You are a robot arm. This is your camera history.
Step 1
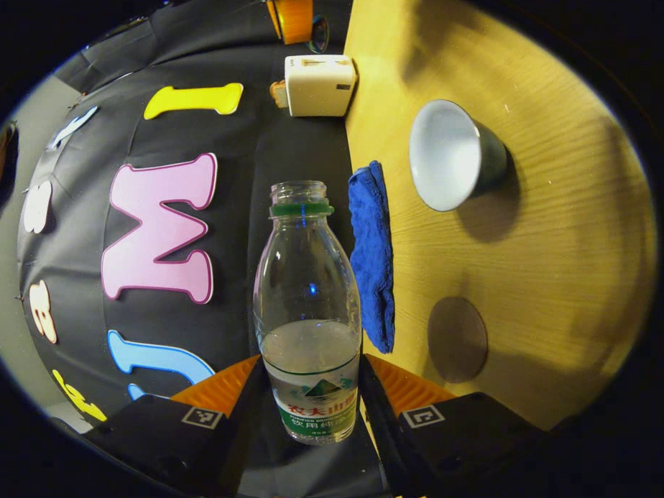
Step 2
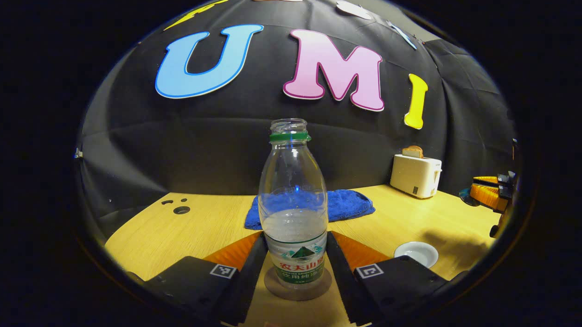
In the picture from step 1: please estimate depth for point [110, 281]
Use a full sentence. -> The estimated depth of point [110, 281] from the camera is 34 cm.
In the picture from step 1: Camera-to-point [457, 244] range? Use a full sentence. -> Measured from the camera, point [457, 244] is 19 cm away.
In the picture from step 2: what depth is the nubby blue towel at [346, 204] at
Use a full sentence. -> Relative to the camera, the nubby blue towel at [346, 204] sits at a depth of 35 cm.
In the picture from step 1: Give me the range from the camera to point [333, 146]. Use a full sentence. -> Point [333, 146] appears at a camera distance of 51 cm.
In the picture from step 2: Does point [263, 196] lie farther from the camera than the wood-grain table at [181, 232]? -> nope
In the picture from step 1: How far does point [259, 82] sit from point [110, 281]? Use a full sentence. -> The distance from point [110, 281] to point [259, 82] is 73 cm.
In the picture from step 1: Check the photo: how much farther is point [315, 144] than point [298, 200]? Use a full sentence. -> Point [315, 144] is more remote from the camera than point [298, 200] by 39 cm.
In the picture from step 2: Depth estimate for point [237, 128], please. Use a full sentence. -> The camera's distance to point [237, 128] comes out to 34 cm.
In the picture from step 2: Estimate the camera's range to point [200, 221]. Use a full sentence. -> Seen from the camera, point [200, 221] lies at a depth of 28 cm.
